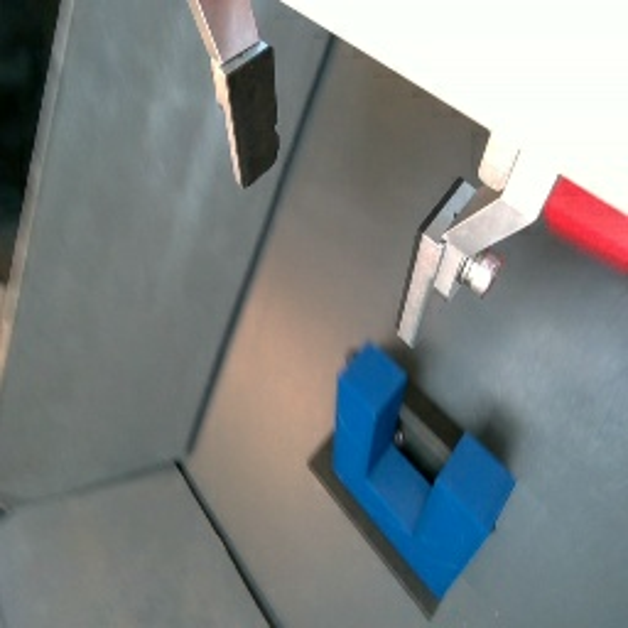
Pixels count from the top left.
Distance (the spot at pixel (28, 379), the spot at pixel (305, 67)) (centimeters)	37
the spot at pixel (28, 379) depth (from camera) (centimeters)	41
nearest to cam (the spot at pixel (187, 388)|the spot at pixel (349, 418))	spot at pixel (349, 418)
range to the spot at pixel (477, 415) (centimeters)	27
closer: the spot at pixel (425, 182) or the spot at pixel (305, 67)	spot at pixel (425, 182)
the spot at pixel (432, 312) depth (from camera) (centimeters)	29
